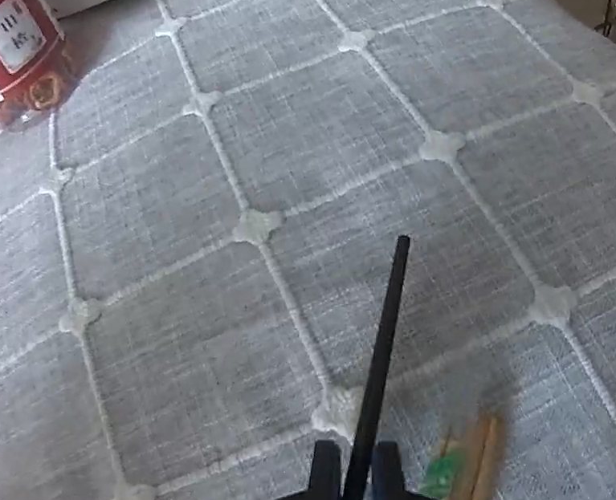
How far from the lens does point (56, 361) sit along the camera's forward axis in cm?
15.5

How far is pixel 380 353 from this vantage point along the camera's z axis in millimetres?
130

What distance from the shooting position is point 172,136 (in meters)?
0.194

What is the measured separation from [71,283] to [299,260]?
8.7 centimetres

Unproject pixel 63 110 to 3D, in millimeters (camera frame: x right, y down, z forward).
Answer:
(-123, -74, 220)

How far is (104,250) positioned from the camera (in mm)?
173

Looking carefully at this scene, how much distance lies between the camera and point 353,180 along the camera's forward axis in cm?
16.8

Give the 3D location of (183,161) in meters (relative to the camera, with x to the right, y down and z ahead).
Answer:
(-0.048, -0.035, 0.186)

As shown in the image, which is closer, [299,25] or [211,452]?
[211,452]

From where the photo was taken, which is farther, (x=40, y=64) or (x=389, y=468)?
(x=40, y=64)

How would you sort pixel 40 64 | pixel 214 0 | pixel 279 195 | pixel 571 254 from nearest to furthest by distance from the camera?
pixel 571 254 < pixel 279 195 < pixel 40 64 < pixel 214 0

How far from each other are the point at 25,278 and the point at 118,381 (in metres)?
0.067

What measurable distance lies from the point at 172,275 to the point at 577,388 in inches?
5.23

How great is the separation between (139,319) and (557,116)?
0.169 meters

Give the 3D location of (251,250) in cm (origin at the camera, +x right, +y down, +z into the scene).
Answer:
(-1.8, 0.0, 16.1)

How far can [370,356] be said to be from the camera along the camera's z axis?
5.43 inches

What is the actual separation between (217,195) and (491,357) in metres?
0.107

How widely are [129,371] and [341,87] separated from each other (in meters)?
0.131

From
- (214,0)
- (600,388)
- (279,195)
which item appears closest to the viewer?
(600,388)

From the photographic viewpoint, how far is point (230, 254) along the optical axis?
162mm

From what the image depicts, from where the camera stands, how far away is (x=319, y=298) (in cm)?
15.0

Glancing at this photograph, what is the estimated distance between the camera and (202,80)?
20.8cm

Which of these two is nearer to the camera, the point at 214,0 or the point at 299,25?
the point at 299,25
